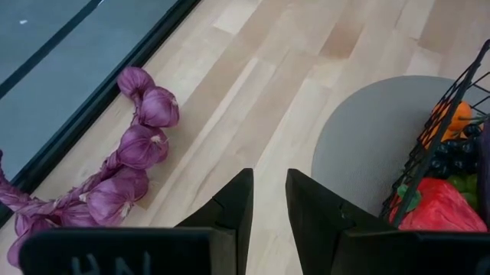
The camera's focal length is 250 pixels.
Straight-line range from the fingertips to the red pepper at [442, 213]: 23.9 centimetres.
